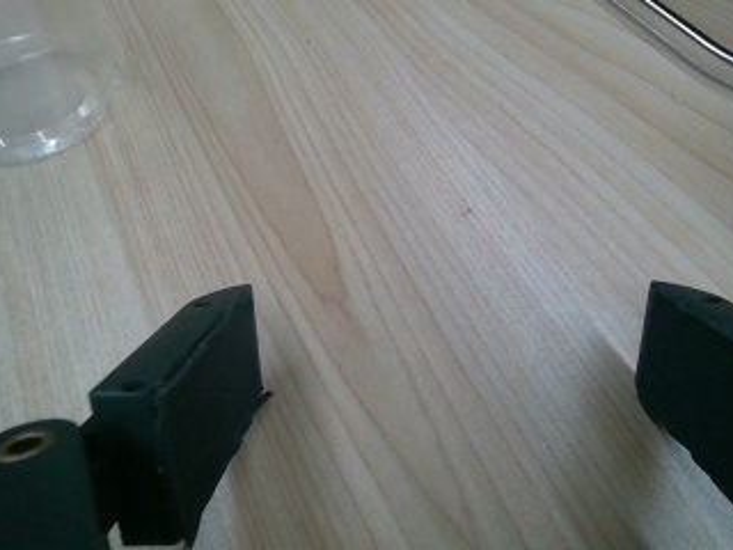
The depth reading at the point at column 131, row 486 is 63 millimeters.
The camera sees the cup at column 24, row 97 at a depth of 149 millimeters.
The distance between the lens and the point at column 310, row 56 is 153 millimeters.
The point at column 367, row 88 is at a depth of 145 millimeters.
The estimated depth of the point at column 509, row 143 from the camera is 131 millimeters.
